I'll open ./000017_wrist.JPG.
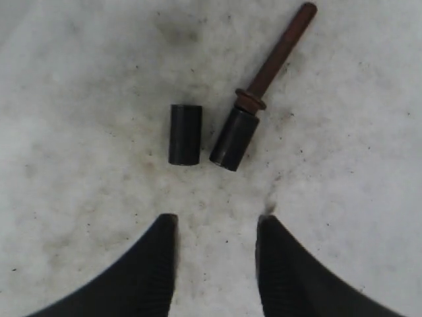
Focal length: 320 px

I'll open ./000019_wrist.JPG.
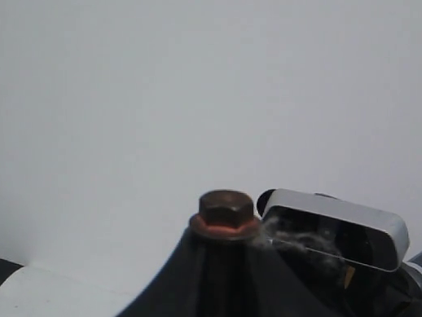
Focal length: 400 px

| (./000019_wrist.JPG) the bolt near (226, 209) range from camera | 0.103 m |
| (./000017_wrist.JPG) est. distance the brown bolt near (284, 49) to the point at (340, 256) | 0.136 m |
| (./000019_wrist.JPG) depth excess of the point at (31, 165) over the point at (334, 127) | 0.126 m |
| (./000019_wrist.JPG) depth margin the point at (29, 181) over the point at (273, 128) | 0.119 m |
